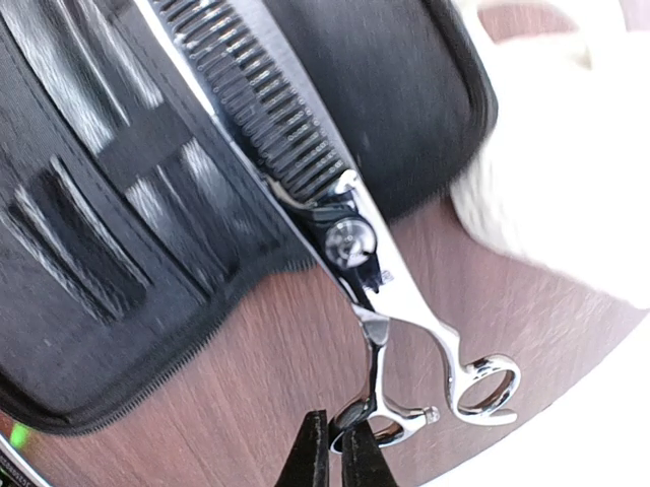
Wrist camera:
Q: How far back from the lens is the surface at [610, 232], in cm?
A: ~7.6 cm
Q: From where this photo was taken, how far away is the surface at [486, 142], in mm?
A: ~112 mm
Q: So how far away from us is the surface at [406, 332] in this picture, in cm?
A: ~15.8 cm
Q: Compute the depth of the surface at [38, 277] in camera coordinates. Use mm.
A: ~86 mm
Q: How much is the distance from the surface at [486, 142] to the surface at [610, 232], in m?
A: ~0.055 m
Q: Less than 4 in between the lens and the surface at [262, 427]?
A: no
